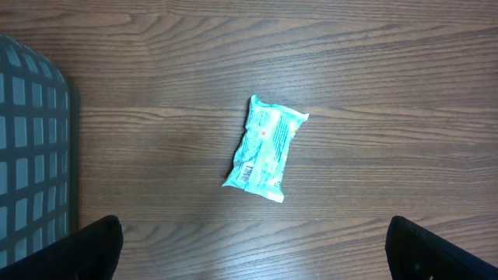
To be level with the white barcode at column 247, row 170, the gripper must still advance 8 inches.
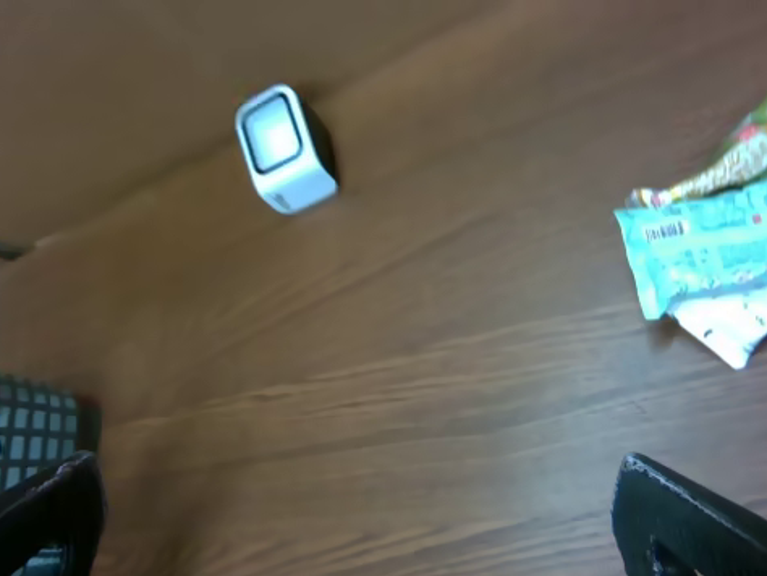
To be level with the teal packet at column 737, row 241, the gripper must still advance 11 inches.
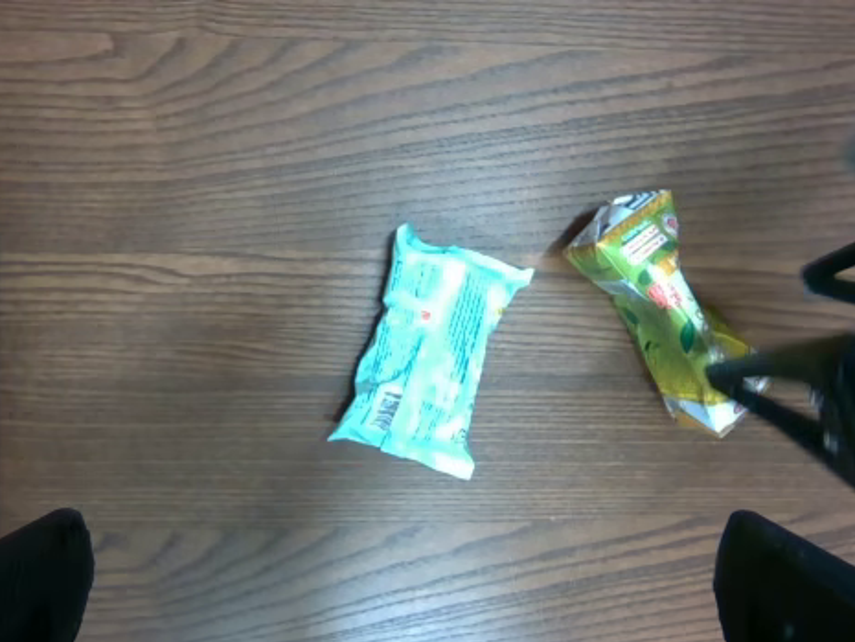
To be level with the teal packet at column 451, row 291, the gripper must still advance 9 inches.
